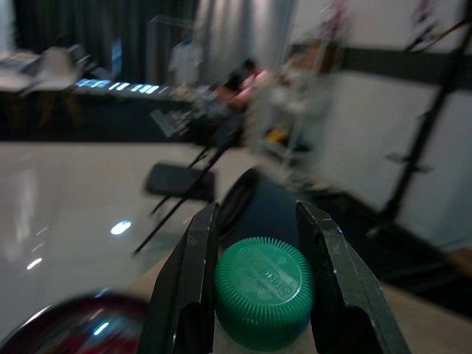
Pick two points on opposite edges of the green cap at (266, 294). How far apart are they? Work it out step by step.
Physical span ≈ 2.5 cm
Edge pixels: (216, 294), (313, 294)
Span in pixels = 313 - 216 = 97 px
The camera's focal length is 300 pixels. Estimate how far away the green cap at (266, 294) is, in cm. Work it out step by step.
Depth = focal length × physical span / span in pixels = 300 × 2.5 / 97 = 7.7 cm
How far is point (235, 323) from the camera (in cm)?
7.2
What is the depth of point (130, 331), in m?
0.326
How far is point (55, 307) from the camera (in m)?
0.310
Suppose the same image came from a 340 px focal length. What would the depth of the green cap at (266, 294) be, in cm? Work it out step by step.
Depth = focal length × physical span / span in pixels = 340 × 2.5 / 97 = 8.8 cm
